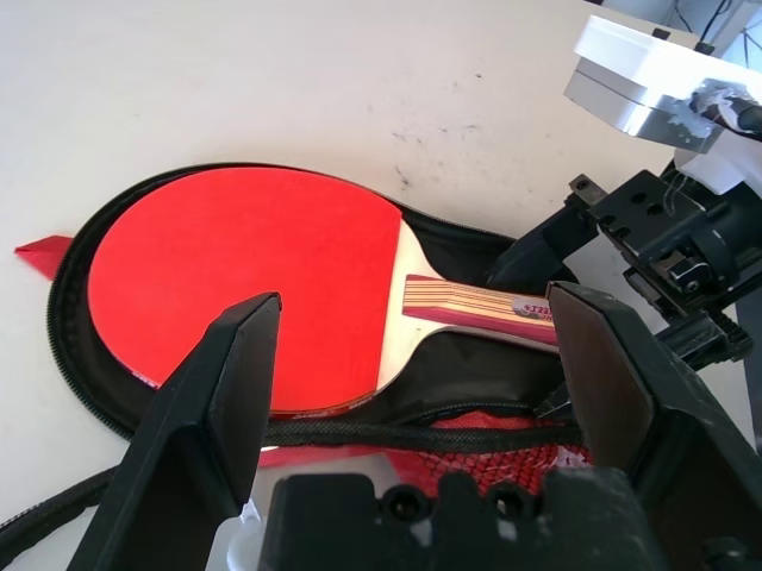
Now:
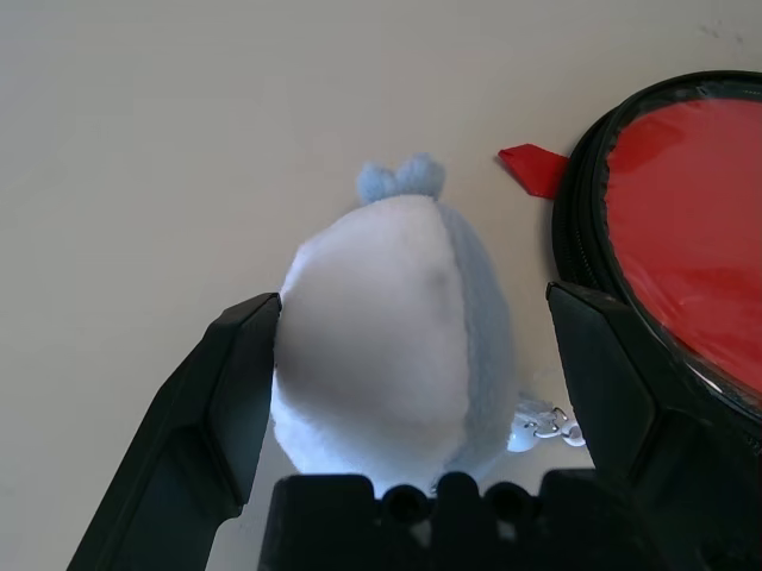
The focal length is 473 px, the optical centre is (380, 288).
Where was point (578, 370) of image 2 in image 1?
on the gripper
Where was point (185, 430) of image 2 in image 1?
on the gripper
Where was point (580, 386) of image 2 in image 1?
on the gripper
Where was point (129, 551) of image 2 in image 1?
on the gripper
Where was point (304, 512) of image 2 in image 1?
on the gripper
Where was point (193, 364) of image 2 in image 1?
on the gripper
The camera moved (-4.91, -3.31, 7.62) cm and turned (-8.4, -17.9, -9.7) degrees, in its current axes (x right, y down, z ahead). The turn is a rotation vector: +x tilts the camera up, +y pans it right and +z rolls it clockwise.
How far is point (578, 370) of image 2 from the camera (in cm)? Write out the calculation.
In image 1: it moves with the camera, so can't triangulate
Depth by eye ~ 10.6 cm
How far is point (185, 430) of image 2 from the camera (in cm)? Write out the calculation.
In image 1: it moves with the camera, so can't triangulate
Depth by eye ~ 7.6 cm
